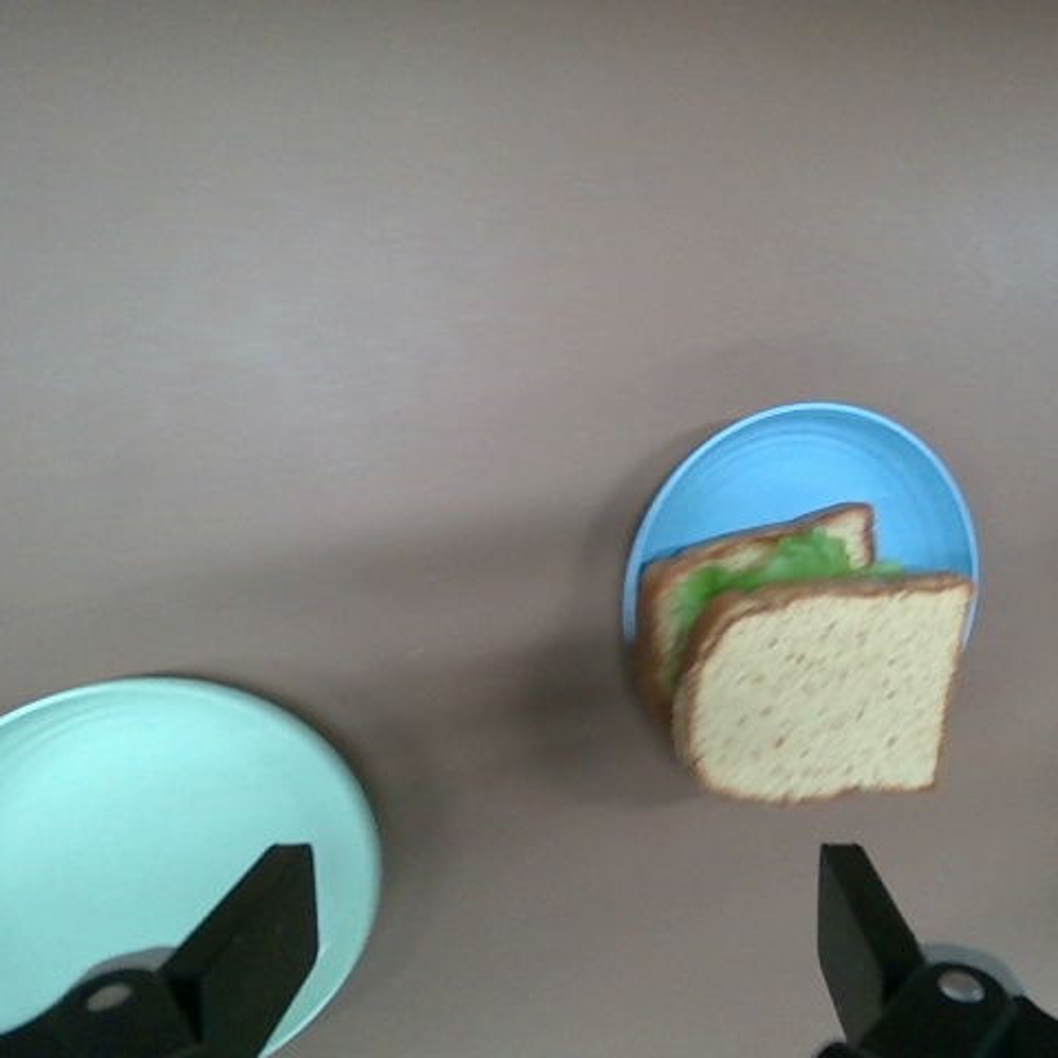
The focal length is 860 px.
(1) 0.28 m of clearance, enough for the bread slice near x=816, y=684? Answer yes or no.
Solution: Yes
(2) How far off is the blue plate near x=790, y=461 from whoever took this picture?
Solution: 17.8 in or so.
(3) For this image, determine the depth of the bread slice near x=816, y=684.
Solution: The bread slice near x=816, y=684 sits about 15.5 in away.
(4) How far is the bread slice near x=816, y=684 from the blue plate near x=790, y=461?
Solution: Looks like 4.8 in.
